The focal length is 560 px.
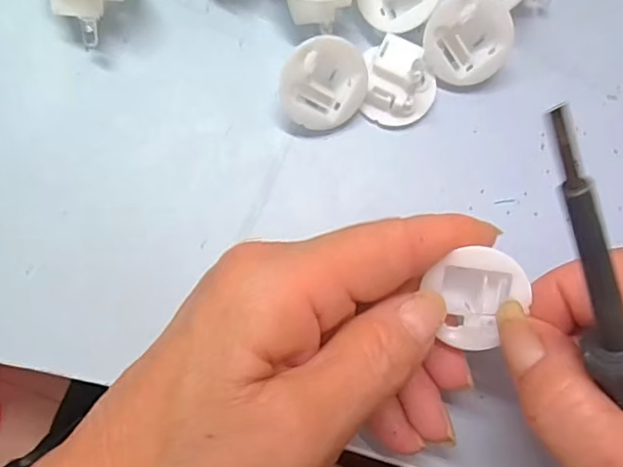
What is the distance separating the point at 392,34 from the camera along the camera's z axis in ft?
0.686

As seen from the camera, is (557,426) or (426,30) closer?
(557,426)

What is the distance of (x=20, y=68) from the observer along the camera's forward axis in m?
0.213

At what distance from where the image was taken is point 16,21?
21.5 cm

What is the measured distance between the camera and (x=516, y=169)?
0.222 m

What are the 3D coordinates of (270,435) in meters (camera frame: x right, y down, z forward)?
(-0.009, 0.046, 0.124)

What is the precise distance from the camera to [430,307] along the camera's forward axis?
15.9cm

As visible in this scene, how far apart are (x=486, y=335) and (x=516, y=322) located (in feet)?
0.039

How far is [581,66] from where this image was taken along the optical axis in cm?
23.0

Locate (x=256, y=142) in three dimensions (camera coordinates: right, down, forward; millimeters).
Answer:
(-20, -34, 214)

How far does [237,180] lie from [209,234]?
0.023 m

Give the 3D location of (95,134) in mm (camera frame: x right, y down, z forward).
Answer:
(-78, -35, 211)

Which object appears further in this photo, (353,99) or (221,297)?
(353,99)

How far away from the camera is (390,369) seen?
0.142m

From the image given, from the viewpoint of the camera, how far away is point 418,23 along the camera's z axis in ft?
0.690

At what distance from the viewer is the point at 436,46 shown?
0.215 metres

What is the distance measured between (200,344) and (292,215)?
0.086 meters

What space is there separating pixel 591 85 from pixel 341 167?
0.366ft

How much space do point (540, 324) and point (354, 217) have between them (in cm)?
8.3

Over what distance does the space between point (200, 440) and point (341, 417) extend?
0.033m
